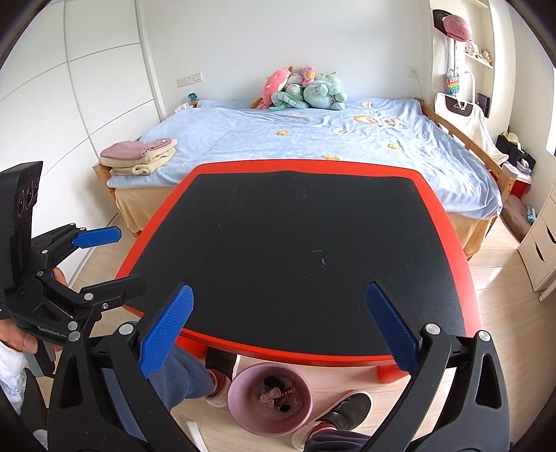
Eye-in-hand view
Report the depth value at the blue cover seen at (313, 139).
875 millimetres.

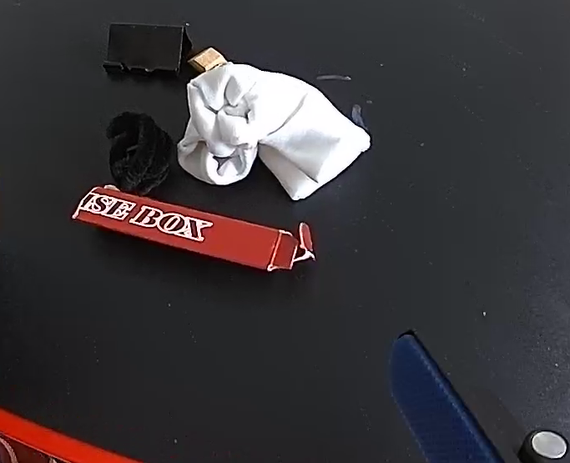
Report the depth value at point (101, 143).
217 millimetres.

